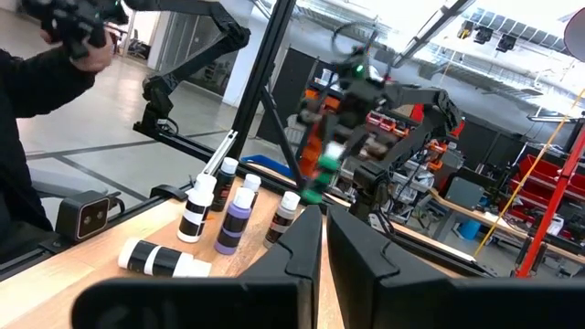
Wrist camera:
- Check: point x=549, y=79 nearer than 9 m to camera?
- yes
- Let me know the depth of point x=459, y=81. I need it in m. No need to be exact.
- ~4.2 m
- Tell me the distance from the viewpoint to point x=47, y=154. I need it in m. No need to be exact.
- ~2.1 m
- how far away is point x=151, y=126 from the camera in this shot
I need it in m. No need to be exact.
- ~0.8 m
